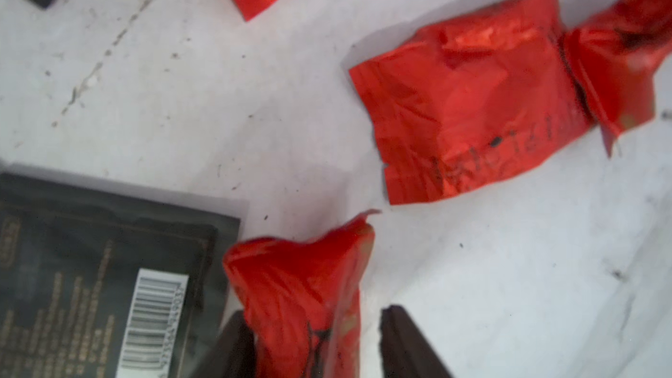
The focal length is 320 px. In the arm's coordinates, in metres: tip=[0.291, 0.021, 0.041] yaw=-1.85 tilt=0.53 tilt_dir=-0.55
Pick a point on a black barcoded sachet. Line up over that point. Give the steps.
Black barcoded sachet: pixel (62, 299)
Where the gripper would land: (318, 324)
Error right in the image ~ -0.083 m
Error up in the image ~ 0.002 m
Image right, in the arm's axes = (cos(yaw), sin(yaw)) = (cos(-1.85), sin(-1.85)) = (-0.276, -0.961)
Image up, in the arm's axes = (-sin(yaw), cos(yaw)) = (0.961, -0.276)
Move = error right * image right + error up * image up = -0.083 * (-0.276, -0.961) + 0.002 * (0.961, -0.276) = (0.025, 0.079) m
New position = tip + move = (0.291, 0.021) + (0.025, 0.079) = (0.316, 0.100) m
Distance to move = sqrt(0.025**2 + 0.079**2) = 0.083 m
Lined up before moving (within 0.02 m)? 0.083 >= 0.02, so no
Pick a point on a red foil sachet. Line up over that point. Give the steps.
Red foil sachet: pixel (301, 273)
Where the gripper would land: (318, 324)
Error right in the image ~ -0.007 m
Error up in the image ~ 0.020 m
Image right, in the arm's axes = (cos(yaw), sin(yaw)) = (cos(-1.85), sin(-1.85)) = (-0.276, -0.961)
Image up, in the arm's axes = (-sin(yaw), cos(yaw)) = (0.961, -0.276)
Move = error right * image right + error up * image up = -0.007 * (-0.276, -0.961) + 0.020 * (0.961, -0.276) = (0.021, 0.001) m
New position = tip + move = (0.291, 0.021) + (0.021, 0.001) = (0.312, 0.022) m
Distance to move = sqrt(0.021**2 + 0.001**2) = 0.021 m
Lined up before moving (within 0.02 m)? 0.021 >= 0.02, so no
